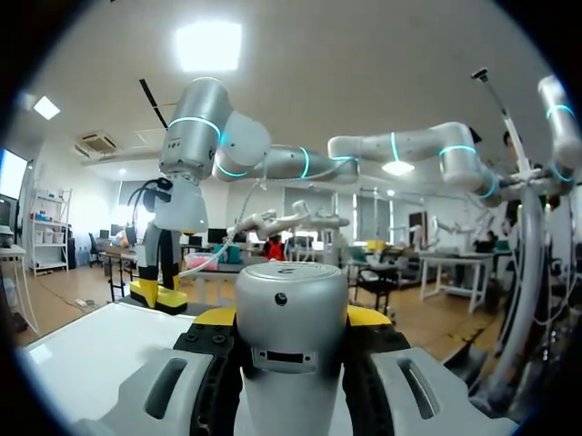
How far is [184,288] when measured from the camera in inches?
113.98

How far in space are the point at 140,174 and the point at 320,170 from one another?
518.7 cm

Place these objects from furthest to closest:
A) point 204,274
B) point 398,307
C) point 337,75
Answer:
1. point 398,307
2. point 337,75
3. point 204,274

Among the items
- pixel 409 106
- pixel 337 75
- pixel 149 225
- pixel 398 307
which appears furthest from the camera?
pixel 398 307

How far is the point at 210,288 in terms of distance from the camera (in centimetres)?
303.8

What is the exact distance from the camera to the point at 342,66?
1.388 metres

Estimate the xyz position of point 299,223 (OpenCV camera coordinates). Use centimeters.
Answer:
(3.2, -0.6, 147.8)

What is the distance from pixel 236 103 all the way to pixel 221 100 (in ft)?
7.413

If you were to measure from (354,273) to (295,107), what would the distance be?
236.8cm

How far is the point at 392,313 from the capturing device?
2.140 metres

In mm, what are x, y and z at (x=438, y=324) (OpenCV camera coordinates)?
(1719, 1203, 1598)

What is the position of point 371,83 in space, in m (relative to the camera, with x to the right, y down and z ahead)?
(0.824, -1.540, 1.553)

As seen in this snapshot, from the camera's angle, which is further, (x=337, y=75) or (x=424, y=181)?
(x=424, y=181)

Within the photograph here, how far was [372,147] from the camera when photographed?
51.5 cm

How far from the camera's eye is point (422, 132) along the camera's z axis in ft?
1.381

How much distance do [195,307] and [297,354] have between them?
1.779ft

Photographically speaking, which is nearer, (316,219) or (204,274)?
(204,274)

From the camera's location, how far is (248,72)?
1487mm

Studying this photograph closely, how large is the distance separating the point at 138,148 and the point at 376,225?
19.222 feet

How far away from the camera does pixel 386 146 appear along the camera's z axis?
48.8 cm

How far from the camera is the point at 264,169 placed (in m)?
0.459

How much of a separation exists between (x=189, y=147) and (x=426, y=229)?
568.8 cm

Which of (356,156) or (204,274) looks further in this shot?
(204,274)
